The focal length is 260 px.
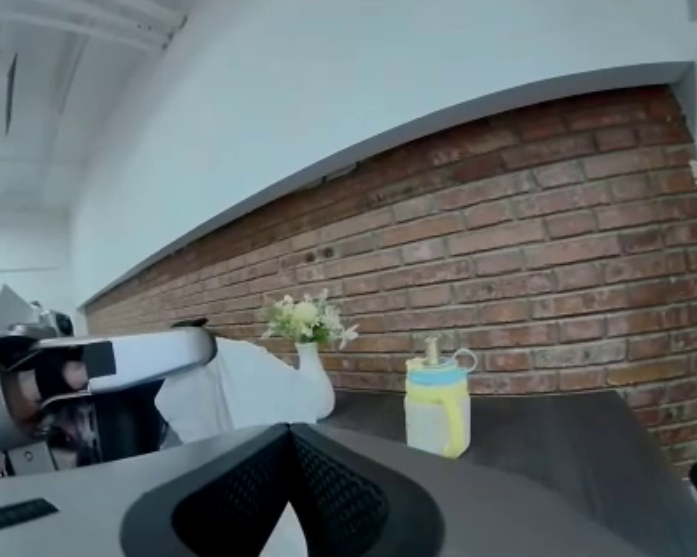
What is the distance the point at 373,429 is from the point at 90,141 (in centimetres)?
333.0

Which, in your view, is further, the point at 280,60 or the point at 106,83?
the point at 106,83

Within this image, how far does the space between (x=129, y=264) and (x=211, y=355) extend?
66.80 inches

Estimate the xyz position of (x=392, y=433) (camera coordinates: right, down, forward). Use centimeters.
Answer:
(10.3, 32.6, 52.1)

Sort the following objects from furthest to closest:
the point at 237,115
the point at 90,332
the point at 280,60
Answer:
1. the point at 90,332
2. the point at 237,115
3. the point at 280,60

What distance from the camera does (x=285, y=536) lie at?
0.862 ft

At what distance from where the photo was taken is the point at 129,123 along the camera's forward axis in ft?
4.26

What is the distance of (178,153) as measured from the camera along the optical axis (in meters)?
0.99

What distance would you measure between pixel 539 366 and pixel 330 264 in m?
0.62

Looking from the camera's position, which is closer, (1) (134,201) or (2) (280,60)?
(2) (280,60)

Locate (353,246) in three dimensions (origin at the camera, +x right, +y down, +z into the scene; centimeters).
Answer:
(1.6, -9.3, 78.4)

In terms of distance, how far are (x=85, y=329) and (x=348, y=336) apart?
3915mm

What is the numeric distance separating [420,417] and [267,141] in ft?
2.71

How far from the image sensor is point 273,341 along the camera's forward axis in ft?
3.06

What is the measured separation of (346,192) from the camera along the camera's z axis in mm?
789

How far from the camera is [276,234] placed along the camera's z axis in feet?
2.99

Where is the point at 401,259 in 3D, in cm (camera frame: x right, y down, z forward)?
(14.3, -5.2, 72.4)

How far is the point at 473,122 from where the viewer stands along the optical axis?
620 mm

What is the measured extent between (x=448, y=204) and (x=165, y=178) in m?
1.21

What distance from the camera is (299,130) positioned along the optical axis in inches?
27.36

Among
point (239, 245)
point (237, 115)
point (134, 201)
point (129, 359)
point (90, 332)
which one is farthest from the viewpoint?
point (90, 332)

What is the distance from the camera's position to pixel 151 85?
114.7 centimetres

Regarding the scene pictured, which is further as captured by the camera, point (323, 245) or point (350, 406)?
point (323, 245)
